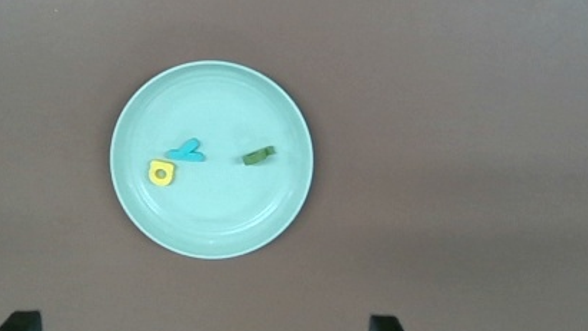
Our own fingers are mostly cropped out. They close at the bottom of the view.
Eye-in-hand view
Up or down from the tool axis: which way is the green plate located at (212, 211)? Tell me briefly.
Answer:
Shift down.
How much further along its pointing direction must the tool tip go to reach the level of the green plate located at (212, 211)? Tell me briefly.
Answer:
I'd say 0.403 m.
